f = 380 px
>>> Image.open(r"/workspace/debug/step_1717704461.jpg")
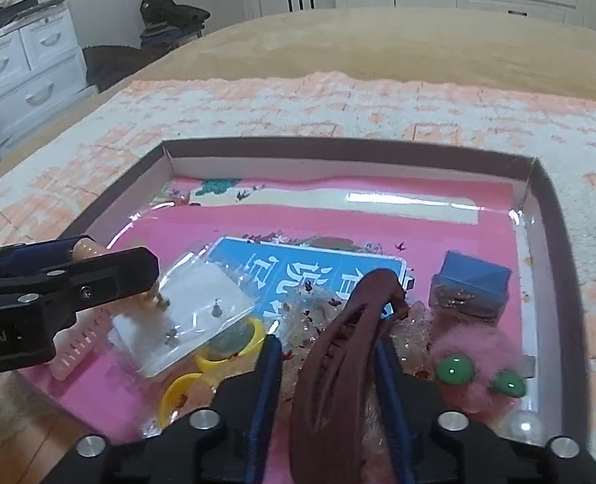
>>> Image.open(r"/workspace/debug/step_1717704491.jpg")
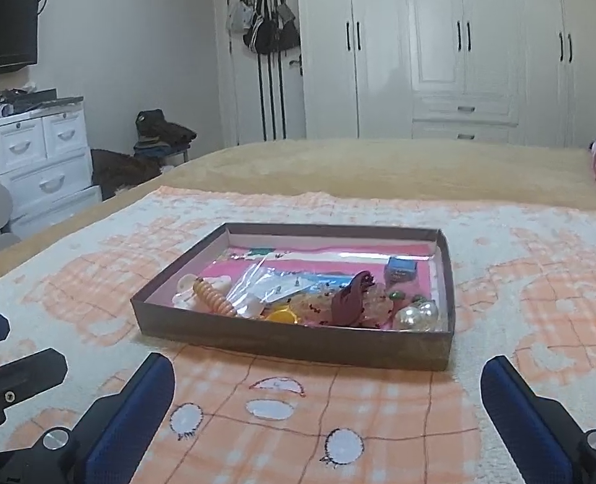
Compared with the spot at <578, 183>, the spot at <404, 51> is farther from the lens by 153.8 cm.
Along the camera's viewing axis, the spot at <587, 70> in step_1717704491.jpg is 197.0 cm out.
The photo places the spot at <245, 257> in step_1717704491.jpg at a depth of 51.3 cm.
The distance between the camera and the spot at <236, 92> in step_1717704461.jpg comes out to 49.7 cm.
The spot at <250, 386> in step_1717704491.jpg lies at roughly 28.2 cm from the camera.
